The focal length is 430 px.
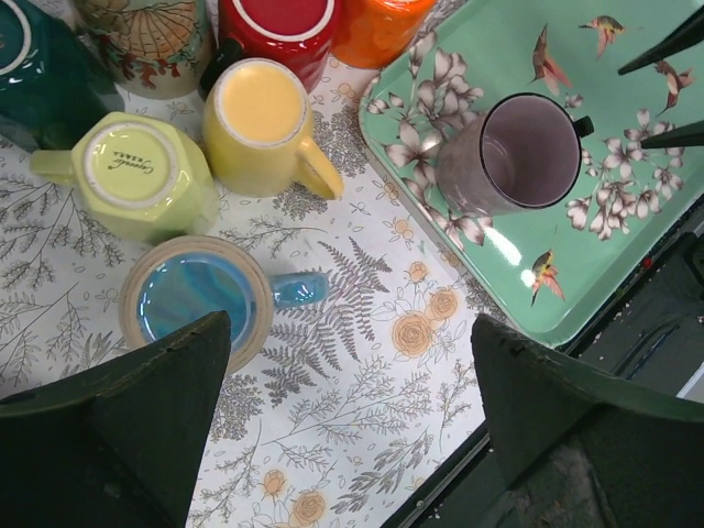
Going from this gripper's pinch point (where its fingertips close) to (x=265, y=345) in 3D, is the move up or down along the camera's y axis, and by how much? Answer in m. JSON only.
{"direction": "down", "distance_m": 0.046}

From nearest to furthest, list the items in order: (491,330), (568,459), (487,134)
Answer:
(568,459) < (491,330) < (487,134)

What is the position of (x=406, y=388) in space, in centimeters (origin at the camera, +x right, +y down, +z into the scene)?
(4.8, 11.0, 39.1)

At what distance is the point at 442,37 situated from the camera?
39.8 cm

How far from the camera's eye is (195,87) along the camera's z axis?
0.343 meters

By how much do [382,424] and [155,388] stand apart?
1.049ft

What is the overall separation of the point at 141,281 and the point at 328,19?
8.27 inches

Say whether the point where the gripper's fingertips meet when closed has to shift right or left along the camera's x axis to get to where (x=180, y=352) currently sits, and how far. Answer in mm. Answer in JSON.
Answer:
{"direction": "left", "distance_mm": 41}

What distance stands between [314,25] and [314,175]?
0.100m

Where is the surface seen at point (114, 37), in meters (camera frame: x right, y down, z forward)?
(-0.148, -0.143, 0.264)

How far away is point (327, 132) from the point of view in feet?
1.232

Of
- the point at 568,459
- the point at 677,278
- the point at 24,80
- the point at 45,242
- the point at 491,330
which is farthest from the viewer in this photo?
the point at 677,278

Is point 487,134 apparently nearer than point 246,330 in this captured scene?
No

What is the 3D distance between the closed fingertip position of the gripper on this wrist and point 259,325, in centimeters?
11.1

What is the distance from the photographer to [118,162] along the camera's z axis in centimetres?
23.4

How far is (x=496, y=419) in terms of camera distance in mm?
122

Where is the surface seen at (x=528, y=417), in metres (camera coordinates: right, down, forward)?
(0.041, 0.035, 0.100)

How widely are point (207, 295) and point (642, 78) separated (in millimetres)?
502

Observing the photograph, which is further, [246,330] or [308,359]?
[308,359]

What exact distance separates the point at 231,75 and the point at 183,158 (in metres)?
0.060

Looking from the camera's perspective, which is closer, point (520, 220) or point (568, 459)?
point (568, 459)

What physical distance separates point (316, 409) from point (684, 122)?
0.503 m

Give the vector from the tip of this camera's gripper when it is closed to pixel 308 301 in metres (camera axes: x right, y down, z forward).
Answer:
(-0.027, 0.003, 0.130)

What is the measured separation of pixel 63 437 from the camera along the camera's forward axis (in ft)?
0.210

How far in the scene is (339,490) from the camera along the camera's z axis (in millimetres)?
373

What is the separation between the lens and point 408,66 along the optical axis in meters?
0.389

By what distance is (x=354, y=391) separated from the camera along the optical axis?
378mm
